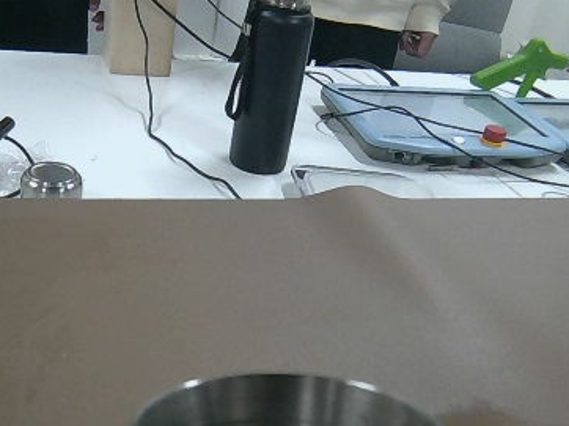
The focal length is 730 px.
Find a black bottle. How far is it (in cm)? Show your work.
Pixel: (271, 76)
Opposite edges: (241, 62), (303, 75)
Size in the image = sqrt((303 - 241)^2 + (75 - 62)^2) = 63 px
Physical size ≈ 7.0 cm
Depth = focal length * physical size / size in the image = 730 * 7.0 / 63 = 81.1 cm
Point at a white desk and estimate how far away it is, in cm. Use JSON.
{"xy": [167, 161], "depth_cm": 86.2}
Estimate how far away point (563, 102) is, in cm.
119.0
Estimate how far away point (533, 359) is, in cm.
44.7
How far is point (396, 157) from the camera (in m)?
0.94
